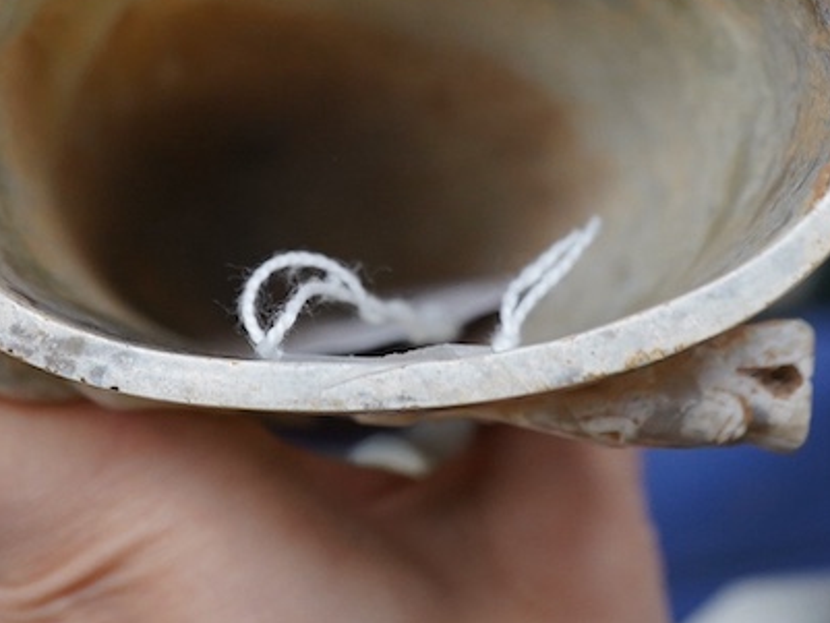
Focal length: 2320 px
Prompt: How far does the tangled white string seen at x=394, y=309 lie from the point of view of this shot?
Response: 271 mm

